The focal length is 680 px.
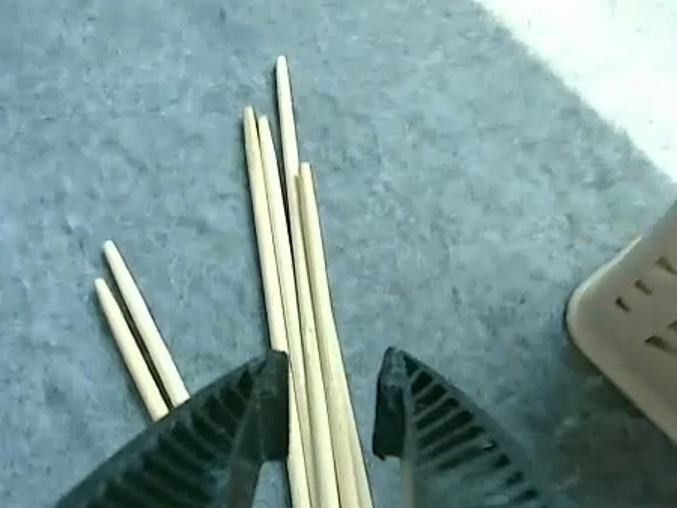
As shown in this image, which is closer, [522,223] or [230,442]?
[230,442]

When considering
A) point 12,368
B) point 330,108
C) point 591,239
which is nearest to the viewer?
point 12,368

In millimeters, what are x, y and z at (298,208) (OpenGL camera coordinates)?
(-15, 17, -250)

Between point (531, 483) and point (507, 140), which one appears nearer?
point (531, 483)

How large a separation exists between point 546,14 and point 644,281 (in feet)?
0.537

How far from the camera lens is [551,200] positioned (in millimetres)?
261

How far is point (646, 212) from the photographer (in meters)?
0.260

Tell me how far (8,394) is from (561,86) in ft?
0.793

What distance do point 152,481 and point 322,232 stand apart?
0.541ft

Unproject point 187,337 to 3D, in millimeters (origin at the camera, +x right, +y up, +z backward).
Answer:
(-51, -28, -231)

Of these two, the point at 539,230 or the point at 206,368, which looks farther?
the point at 539,230

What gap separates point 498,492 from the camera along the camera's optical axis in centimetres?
9.1

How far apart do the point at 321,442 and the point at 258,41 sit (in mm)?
172

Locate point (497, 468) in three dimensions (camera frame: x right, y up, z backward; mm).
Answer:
(22, -30, -96)

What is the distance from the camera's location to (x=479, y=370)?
23.0cm

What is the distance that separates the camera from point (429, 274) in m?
0.245

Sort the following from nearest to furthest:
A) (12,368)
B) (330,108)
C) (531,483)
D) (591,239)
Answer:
(531,483) < (12,368) < (591,239) < (330,108)

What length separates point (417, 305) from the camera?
0.239 m

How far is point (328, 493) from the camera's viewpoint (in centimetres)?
20.8

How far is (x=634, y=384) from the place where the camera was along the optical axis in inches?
8.78

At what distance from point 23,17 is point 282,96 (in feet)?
0.402

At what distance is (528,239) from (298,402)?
104 mm

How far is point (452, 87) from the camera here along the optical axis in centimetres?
28.4
